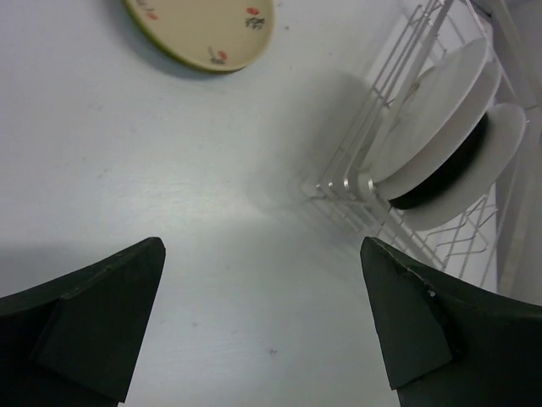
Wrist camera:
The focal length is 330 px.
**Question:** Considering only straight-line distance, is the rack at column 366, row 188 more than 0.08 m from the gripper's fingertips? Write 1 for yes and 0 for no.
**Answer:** 1

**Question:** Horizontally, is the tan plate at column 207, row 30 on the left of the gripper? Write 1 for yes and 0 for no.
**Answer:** 1

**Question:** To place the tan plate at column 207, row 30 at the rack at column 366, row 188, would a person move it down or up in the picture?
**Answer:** Down

